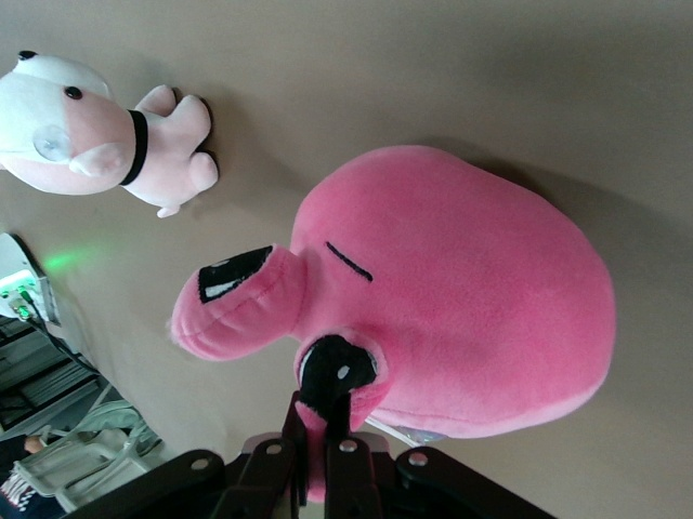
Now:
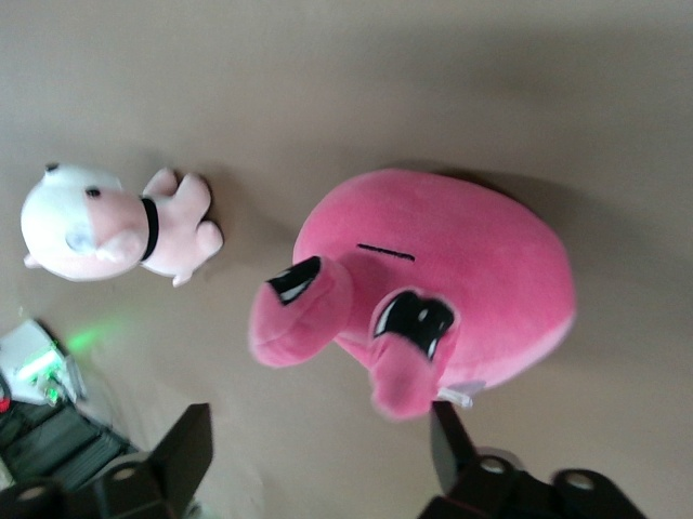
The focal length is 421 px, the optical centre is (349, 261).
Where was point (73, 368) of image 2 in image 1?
[47, 289]
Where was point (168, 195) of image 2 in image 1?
[163, 114]
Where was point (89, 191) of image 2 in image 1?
[68, 91]
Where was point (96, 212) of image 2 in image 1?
[75, 117]
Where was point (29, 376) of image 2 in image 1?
[1, 291]
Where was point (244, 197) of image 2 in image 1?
[248, 129]
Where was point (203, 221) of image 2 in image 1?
[198, 150]
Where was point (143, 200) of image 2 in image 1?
[132, 113]
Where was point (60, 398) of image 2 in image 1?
[30, 318]
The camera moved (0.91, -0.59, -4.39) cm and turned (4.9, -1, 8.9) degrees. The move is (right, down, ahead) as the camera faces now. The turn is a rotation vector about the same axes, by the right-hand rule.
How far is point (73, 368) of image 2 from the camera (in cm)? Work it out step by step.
Same point in image 1: (47, 289)
Lens distortion: small
Without the rotation = (47, 289) rotated by (-4.9, 1, -8.9) degrees = (65, 371)
Shift in x = 65 - 73 = -8 px, too small to triangulate
Depth by eye ≈ 101.0 cm
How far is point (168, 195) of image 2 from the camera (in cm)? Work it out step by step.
Same point in image 1: (163, 114)
Lens distortion: small
Without the rotation = (163, 114) rotated by (-4.9, 1, -8.9) degrees = (159, 183)
Shift in y = 183 - 195 = -12 px
Pixels from centre = 183 - 261 = -78 px
Depth = (focal length × move down - pixels from centre × move ahead) / shift = (421 × (-0.59) - (-78) × (-4.39)) / (-12) = (-248.39 - 342.42) / (-12) = -590.81 / (-12) = 49.2 cm
